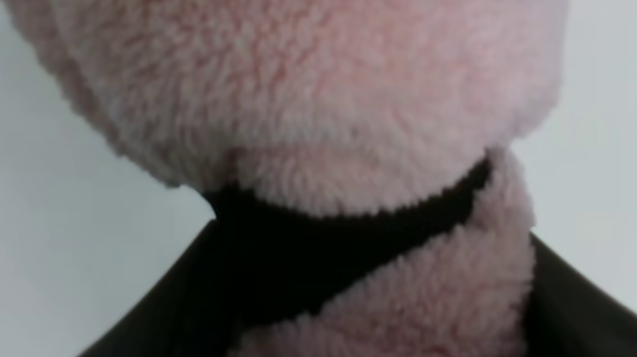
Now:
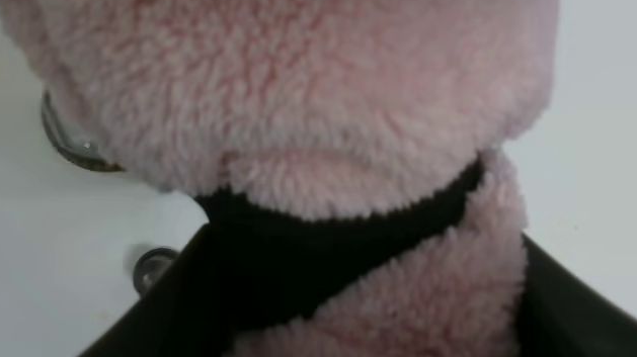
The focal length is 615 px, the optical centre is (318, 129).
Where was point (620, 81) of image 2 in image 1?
out of view
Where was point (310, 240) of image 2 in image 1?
moved
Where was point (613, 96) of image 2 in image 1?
out of view
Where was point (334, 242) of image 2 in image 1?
moved
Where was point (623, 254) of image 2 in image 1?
out of view
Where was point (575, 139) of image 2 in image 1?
out of view
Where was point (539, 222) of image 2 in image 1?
out of view
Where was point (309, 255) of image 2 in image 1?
moved
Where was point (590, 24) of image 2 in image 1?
out of view
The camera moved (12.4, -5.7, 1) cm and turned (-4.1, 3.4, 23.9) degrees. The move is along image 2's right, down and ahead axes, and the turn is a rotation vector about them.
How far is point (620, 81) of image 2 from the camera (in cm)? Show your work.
In image 1: out of view, so can't triangulate
Depth: about 47.0 cm
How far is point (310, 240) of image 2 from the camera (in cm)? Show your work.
In image 1: it moved, so can't triangulate
Depth: about 9.0 cm
